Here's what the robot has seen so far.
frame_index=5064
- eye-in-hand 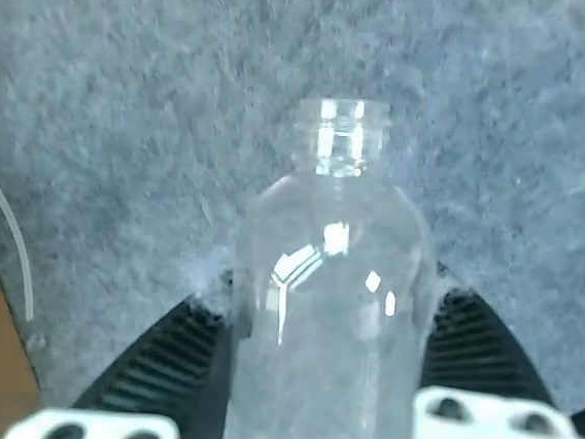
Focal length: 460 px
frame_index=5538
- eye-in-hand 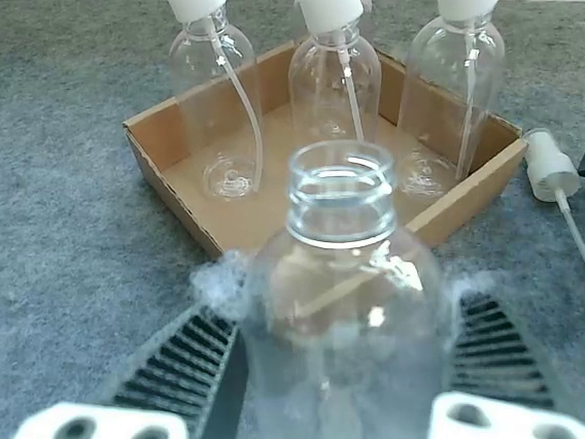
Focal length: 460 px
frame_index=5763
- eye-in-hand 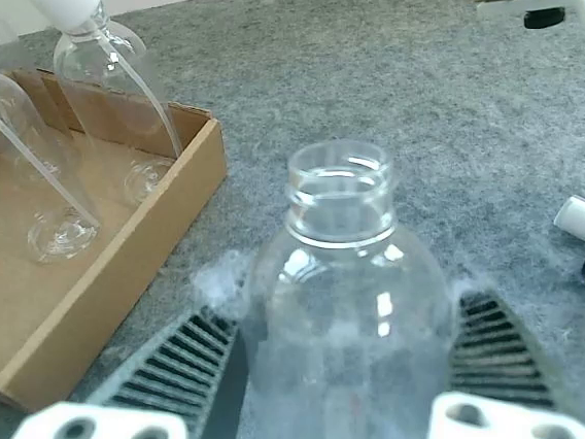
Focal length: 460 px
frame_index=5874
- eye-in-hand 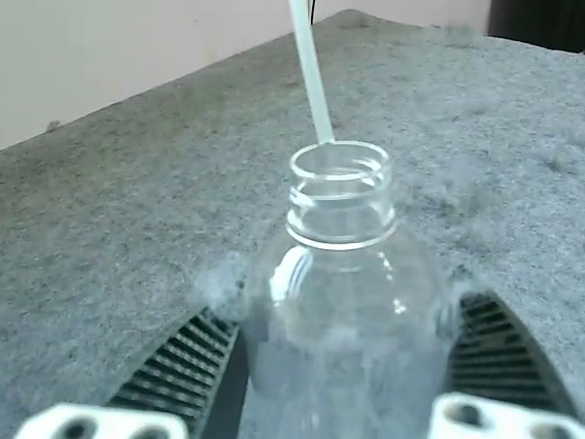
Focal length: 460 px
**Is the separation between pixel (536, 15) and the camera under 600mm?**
nope

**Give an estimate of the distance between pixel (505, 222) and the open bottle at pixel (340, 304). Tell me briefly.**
About 250mm, straight-line.

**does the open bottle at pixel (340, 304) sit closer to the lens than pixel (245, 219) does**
yep

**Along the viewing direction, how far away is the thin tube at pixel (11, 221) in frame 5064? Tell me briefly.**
Maybe 191mm.

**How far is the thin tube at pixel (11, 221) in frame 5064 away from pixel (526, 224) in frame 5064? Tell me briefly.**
About 217mm.

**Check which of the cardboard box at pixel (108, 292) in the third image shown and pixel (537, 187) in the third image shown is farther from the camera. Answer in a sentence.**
It's pixel (537, 187) in the third image shown.

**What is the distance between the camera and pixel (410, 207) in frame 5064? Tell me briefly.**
199mm.

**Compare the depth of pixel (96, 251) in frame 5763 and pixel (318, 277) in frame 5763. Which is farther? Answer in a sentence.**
Pixel (96, 251) in frame 5763 sits farther back.

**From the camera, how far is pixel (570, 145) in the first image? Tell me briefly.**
Estimated at 186mm.

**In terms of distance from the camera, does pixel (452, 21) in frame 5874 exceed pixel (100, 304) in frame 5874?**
yep

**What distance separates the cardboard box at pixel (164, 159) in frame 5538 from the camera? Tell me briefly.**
Somewhere near 286mm.

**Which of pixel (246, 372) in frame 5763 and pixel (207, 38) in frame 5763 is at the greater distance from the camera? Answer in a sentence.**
Pixel (207, 38) in frame 5763 is further.

